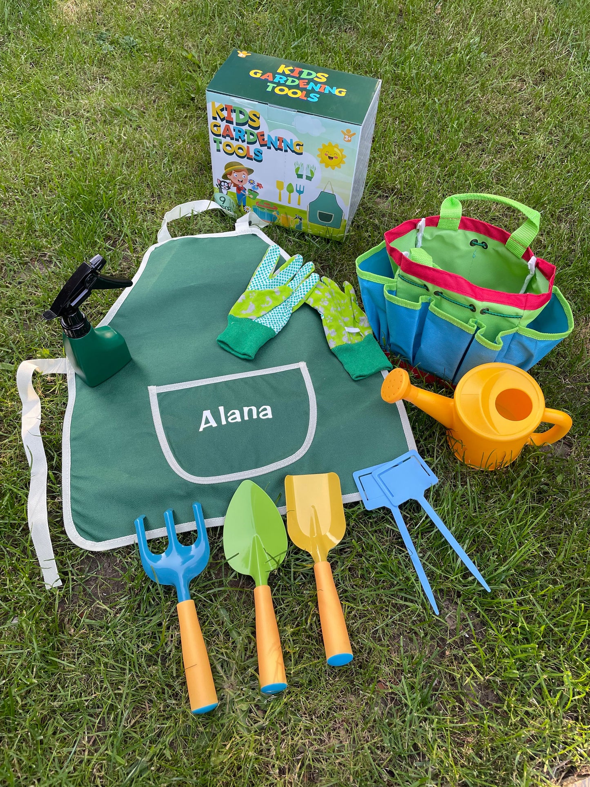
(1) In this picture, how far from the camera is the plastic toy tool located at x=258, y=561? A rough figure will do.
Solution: approx. 73 cm
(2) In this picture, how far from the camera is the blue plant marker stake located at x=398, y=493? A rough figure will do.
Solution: approx. 78 cm
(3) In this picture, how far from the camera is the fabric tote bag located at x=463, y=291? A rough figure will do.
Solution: approx. 76 cm
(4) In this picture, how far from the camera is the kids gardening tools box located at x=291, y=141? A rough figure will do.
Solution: approx. 89 cm
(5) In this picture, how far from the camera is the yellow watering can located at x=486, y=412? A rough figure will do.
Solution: approx. 76 cm
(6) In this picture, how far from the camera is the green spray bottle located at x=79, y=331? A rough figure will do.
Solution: approx. 78 cm
